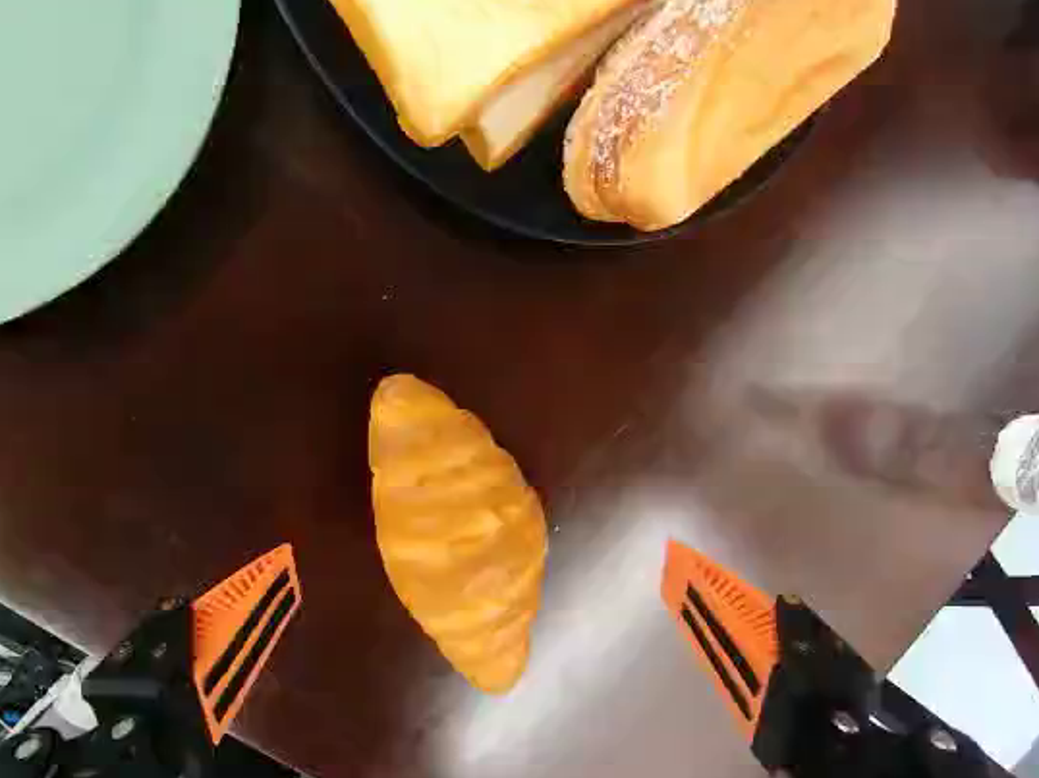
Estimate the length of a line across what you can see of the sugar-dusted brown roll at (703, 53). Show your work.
True size ≈ 6.1 cm
Edge pixels: (661, 3), (779, 141)
Apparent size = √((779 - 661)² + (141 - 3)²) = 182 px
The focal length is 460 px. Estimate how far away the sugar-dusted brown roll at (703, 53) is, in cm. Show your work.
Distance = focal length · true size / apparent size = 460 · 6.1 / 182 = 15.4 cm
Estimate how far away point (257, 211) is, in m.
0.18
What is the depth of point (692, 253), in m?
0.22
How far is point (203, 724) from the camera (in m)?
0.12
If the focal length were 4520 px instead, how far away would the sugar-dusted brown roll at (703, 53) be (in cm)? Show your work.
Distance = focal length · true size / apparent size = 4520 · 6.1 / 182 = 151.5 cm
